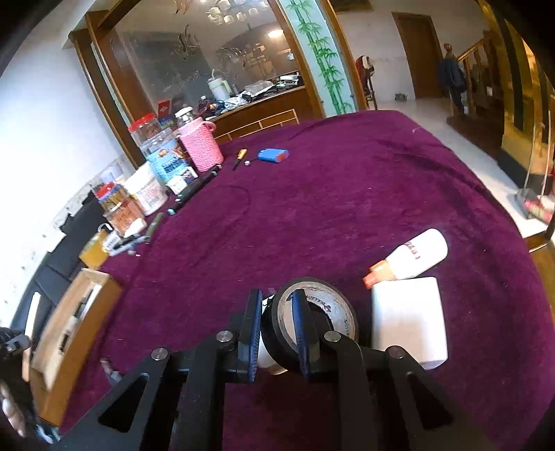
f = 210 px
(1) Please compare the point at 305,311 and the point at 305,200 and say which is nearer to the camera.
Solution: point at 305,311
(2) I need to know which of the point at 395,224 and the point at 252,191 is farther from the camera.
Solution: point at 252,191
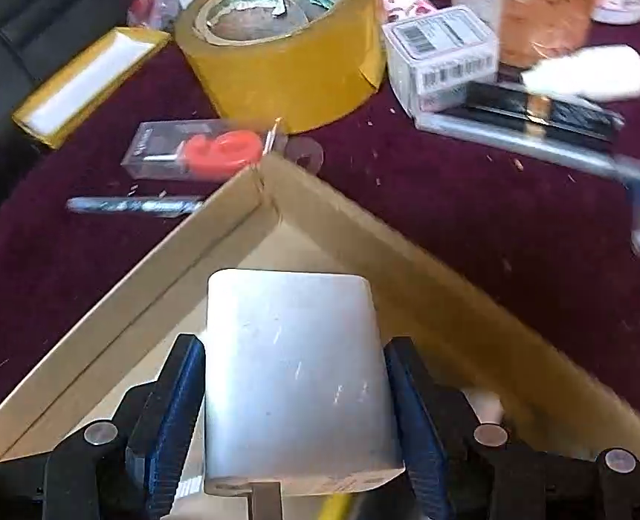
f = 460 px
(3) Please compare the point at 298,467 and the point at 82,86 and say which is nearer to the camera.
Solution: point at 298,467
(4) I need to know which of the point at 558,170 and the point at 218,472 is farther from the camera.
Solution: point at 558,170
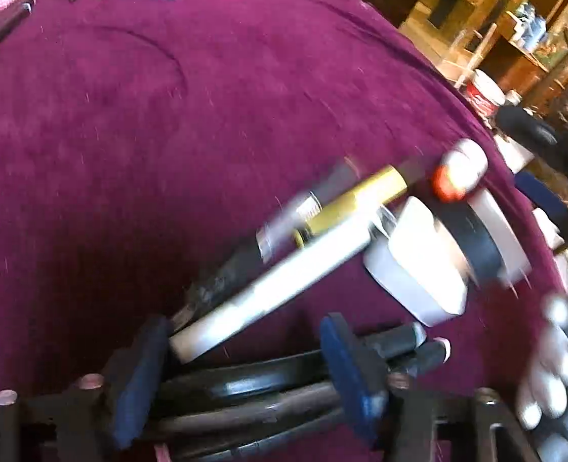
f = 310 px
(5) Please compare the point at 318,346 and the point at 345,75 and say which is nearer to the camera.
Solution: point at 318,346
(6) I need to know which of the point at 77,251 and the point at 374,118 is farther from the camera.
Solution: point at 374,118
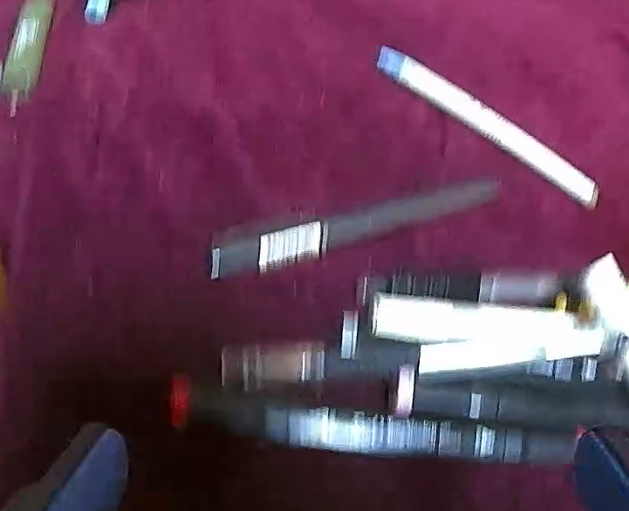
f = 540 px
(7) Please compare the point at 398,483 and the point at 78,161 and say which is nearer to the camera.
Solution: point at 398,483
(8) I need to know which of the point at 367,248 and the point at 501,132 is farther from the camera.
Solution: point at 501,132
